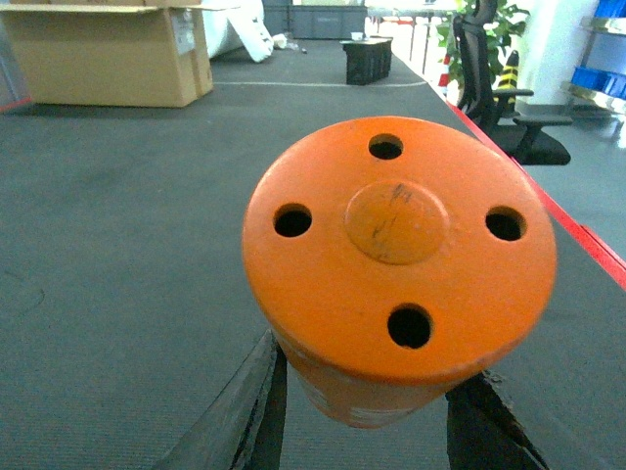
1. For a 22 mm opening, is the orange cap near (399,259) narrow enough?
No.
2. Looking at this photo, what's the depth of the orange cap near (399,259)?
It's 63 mm away.
